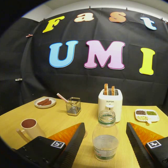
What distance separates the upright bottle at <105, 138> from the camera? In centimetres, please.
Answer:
12.5 cm.
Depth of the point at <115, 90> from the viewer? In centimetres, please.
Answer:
50.3 cm.
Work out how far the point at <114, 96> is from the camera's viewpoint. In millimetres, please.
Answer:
369 mm.
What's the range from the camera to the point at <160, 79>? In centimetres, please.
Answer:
56.8 cm.
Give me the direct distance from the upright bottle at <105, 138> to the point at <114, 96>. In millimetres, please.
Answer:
270 mm.
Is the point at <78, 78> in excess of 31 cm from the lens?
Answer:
Yes.
